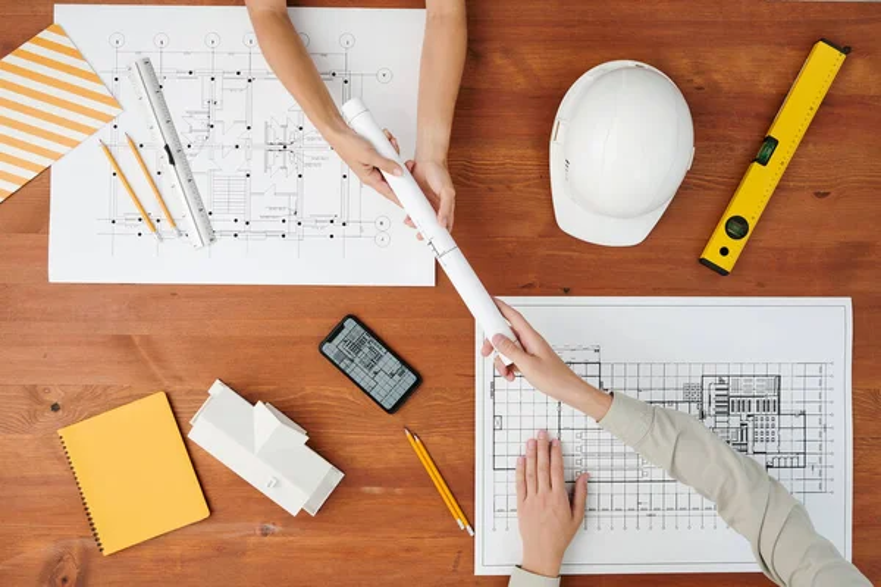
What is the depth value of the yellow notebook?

Roughly 1.59 metres

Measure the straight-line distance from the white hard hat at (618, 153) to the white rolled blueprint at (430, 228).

Roughly 0.28 metres

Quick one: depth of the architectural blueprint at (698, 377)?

Roughly 1.64 metres

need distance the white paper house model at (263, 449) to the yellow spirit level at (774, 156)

Roughly 0.90 metres

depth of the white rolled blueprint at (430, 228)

Roughly 1.48 metres

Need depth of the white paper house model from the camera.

Roughly 1.57 metres

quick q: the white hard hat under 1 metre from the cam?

No

